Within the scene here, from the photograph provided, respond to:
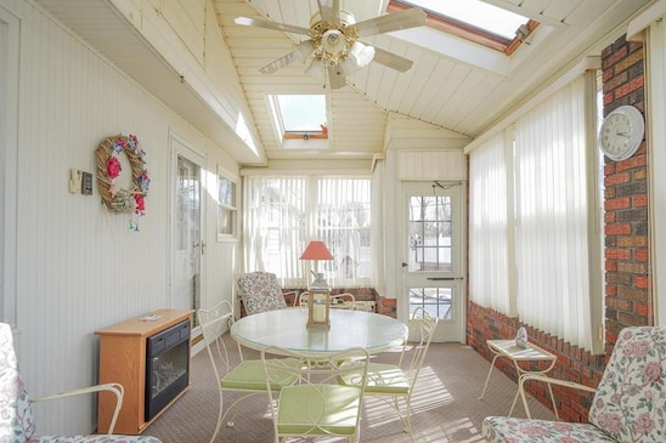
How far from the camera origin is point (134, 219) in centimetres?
294

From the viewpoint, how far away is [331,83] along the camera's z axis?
2529 millimetres

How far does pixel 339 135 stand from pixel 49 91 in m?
3.66

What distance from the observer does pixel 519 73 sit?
2915 mm

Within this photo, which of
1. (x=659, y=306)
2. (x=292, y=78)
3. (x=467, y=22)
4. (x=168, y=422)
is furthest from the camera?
(x=292, y=78)

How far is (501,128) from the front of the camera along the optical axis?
3.43 m

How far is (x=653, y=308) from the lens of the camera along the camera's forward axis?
71.2 inches

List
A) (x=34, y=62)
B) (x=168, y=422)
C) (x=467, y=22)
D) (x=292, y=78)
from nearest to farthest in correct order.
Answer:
1. (x=34, y=62)
2. (x=168, y=422)
3. (x=467, y=22)
4. (x=292, y=78)

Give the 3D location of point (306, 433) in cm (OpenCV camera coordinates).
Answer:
(-12, 98, 159)

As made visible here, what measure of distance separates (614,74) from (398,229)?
2.76 metres

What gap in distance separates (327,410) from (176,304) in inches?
100.0

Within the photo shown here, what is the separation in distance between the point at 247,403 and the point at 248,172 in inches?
148

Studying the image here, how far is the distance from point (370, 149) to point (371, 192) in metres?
0.66

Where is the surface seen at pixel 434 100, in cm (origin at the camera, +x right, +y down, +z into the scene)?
(114, -135, 391)

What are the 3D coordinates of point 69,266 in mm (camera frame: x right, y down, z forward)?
(-1640, 286, 2270)

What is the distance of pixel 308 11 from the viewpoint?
329 cm

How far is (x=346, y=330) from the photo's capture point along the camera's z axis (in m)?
2.28

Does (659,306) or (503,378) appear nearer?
(659,306)

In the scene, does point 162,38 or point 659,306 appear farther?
point 162,38

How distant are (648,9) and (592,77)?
480 millimetres

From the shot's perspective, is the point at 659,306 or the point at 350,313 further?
the point at 350,313

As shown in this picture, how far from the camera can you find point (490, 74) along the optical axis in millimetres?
3091

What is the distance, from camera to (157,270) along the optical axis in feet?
10.8
